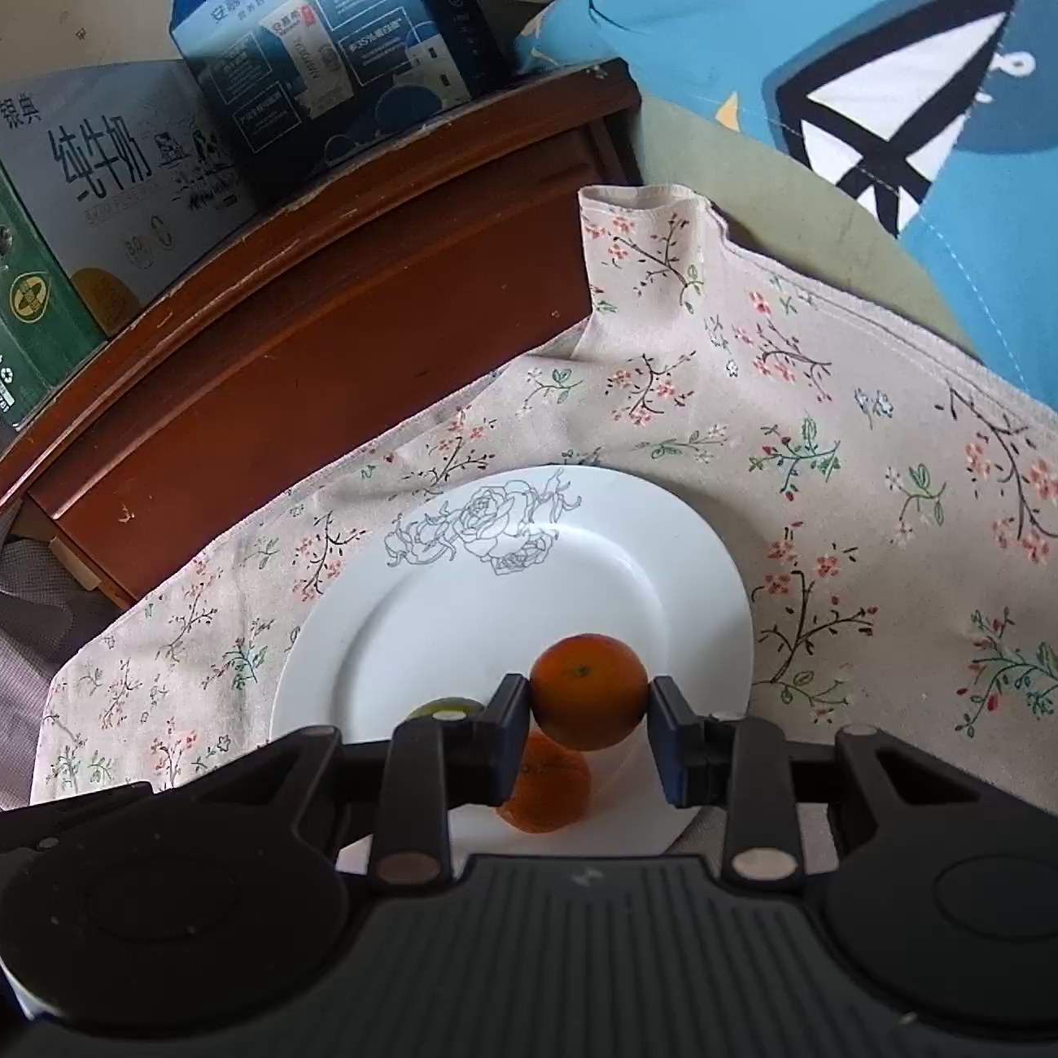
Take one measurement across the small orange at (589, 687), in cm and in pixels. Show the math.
Actual span ≈ 2.8 cm
Edge pixels: (589, 634), (589, 751)
Apparent span = 751 - 634 = 117 px
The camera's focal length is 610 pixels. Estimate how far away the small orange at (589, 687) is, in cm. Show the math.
Distance = focal length × actual span / apparent span = 610 × 2.8 / 117 = 14.6 cm
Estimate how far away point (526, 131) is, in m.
0.25
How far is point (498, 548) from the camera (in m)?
0.27
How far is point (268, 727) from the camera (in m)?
0.26
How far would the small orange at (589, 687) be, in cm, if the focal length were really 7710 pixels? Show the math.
Distance = focal length × actual span / apparent span = 7710 × 2.8 / 117 = 184.5 cm
